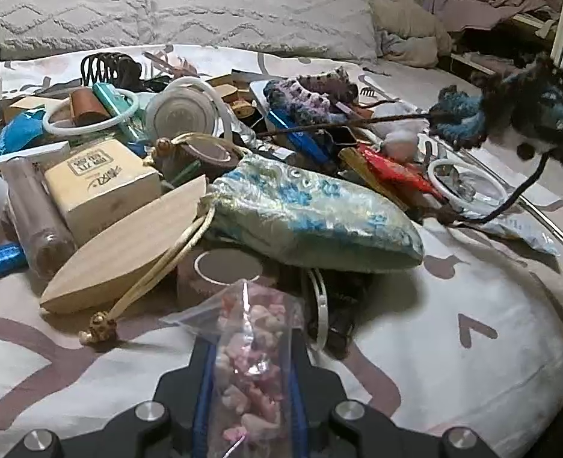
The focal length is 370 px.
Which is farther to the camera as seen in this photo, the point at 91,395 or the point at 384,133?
the point at 384,133

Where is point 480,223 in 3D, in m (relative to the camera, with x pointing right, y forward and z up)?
(0.158, 0.263, 0.006)

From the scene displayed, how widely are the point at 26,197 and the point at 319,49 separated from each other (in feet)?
2.965

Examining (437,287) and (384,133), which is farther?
(384,133)

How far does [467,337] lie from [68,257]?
19.9cm

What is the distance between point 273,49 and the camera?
842mm

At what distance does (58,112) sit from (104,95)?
0.137 ft

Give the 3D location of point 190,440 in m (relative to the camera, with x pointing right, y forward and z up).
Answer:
(-0.018, 0.067, -0.045)

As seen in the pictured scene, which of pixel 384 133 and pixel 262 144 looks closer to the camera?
pixel 262 144

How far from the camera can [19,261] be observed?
15.4cm

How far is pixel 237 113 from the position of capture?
32.6cm

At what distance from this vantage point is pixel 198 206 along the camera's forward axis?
0.159m

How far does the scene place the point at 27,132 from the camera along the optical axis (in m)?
0.224

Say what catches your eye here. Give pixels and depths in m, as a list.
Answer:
- blue-green brocade pouch (310, 219): 0.153 m

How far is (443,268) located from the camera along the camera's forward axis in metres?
0.210

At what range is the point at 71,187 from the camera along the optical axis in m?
0.166

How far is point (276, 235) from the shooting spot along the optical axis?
0.151 meters

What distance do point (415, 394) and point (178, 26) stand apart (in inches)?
34.75
